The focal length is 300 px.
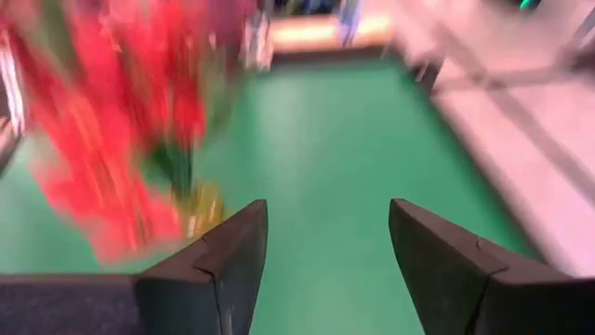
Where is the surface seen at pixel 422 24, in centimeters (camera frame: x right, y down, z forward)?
(110.5, -123.3, 263.3)

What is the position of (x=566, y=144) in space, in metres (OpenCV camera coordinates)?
(1.561, -0.118, 1.727)

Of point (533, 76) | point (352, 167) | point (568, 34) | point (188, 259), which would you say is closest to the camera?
point (188, 259)

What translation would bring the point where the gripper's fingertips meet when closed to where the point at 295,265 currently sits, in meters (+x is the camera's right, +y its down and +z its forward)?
(-0.013, 0.106, 0.264)

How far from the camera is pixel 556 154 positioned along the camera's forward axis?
168.1 cm

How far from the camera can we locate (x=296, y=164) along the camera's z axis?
0.479 meters

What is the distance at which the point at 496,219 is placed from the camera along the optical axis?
41.8cm

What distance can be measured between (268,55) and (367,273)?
50.0 centimetres

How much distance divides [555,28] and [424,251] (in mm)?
3528

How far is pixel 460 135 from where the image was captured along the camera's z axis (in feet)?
1.673

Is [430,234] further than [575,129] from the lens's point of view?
No

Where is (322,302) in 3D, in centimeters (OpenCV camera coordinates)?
(2.9, 15.8, 34.6)

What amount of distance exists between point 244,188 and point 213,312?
0.395 meters

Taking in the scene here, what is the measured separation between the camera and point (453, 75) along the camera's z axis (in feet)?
7.069

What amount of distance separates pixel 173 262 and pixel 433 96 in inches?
23.93

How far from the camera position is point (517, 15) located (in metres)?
2.734

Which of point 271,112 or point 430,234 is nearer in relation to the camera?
point 430,234

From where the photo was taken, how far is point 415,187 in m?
0.453

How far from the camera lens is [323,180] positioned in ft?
1.505

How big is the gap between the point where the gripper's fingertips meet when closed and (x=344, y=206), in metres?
0.328

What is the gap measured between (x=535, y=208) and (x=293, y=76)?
1483 mm

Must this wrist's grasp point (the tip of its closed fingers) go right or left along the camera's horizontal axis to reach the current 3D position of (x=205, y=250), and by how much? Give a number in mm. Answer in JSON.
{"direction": "left", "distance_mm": 31}

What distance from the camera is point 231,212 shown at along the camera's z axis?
0.421 metres

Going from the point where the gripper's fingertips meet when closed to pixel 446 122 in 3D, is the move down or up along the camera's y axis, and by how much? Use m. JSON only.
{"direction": "up", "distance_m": 0.094}

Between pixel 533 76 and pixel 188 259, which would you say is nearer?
pixel 188 259

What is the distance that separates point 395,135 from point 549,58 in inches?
102.85

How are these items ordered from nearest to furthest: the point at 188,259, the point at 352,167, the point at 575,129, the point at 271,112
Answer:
the point at 188,259, the point at 352,167, the point at 271,112, the point at 575,129
